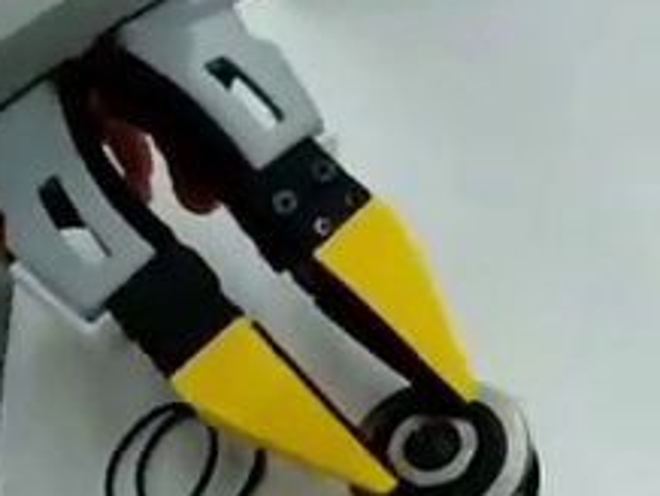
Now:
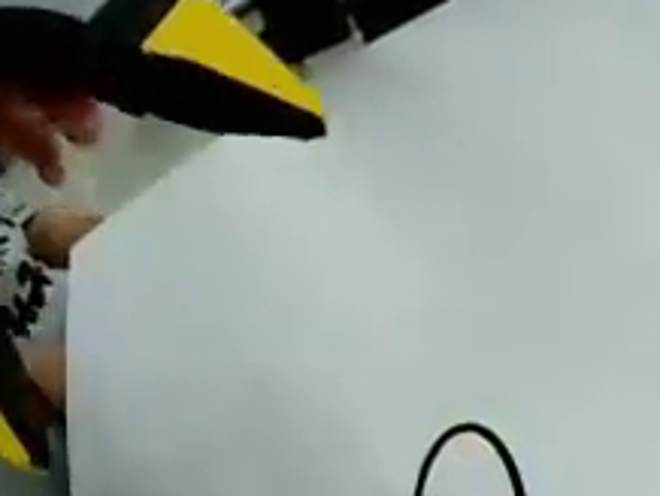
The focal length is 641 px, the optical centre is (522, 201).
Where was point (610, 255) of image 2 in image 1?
[623, 178]
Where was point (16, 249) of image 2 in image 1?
hidden
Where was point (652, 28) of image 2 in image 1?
out of view
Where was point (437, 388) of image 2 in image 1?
hidden
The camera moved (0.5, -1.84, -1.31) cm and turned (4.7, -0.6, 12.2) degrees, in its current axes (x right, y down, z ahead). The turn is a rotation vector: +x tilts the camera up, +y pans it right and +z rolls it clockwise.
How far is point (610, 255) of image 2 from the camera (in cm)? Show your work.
Match in image 1: (623, 178)
Lens distortion: small
Corrected for the turn = (623, 178) rotated by (-4.7, 0.6, -12.2) degrees = (628, 209)
Shift in y = 209 - 255 = -46 px
Pixels from centre = 209 - 201 = 8 px
Depth = (focal length × move down - pixels from centre × move ahead) / shift = (641 × (-1.84) - 8 × (-1.31)) / (-46) = (-1179.44 - (-10.48)) / (-46) = -1168.96 / (-46) = 25.4 cm
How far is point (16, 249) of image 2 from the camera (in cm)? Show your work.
Match in image 1: hidden, so can't triangulate
Depth by eye ≈ 57.6 cm
